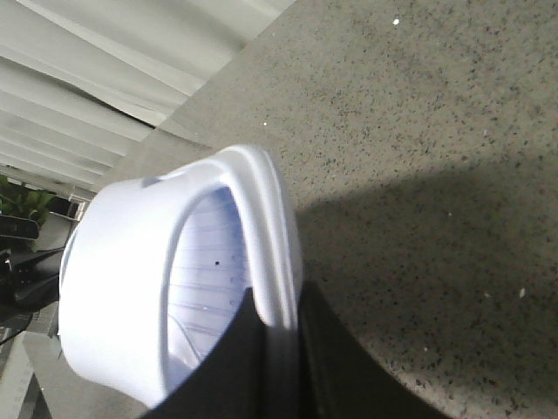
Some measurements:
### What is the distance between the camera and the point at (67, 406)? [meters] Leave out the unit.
0.776

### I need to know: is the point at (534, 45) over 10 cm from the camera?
yes

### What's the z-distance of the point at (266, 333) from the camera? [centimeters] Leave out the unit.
8.8

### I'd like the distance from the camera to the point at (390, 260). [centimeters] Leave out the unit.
25.5

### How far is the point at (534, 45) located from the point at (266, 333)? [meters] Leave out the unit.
0.221

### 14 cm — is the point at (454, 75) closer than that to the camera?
no

